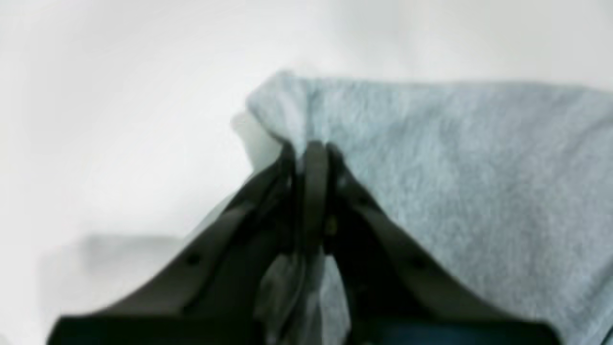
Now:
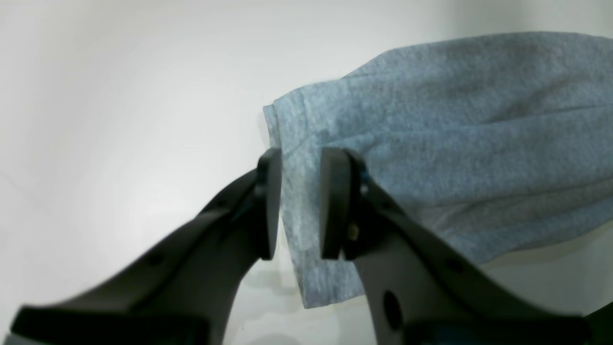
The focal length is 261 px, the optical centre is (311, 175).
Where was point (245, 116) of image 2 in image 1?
out of view
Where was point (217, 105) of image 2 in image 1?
out of view
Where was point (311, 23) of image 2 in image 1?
out of view
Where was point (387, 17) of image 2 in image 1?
out of view
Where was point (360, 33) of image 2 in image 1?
out of view
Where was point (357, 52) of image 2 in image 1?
out of view
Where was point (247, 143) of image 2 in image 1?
out of view
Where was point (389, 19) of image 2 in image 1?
out of view
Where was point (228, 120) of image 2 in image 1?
out of view
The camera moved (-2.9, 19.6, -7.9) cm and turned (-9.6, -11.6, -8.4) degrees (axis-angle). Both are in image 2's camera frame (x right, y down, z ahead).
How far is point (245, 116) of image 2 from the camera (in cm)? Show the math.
Same point in image 1: out of view, so can't triangulate
Depth by eye ≈ 21.4 cm
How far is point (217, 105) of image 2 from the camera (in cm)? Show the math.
Same point in image 1: out of view, so can't triangulate
Depth by eye ≈ 21.3 cm
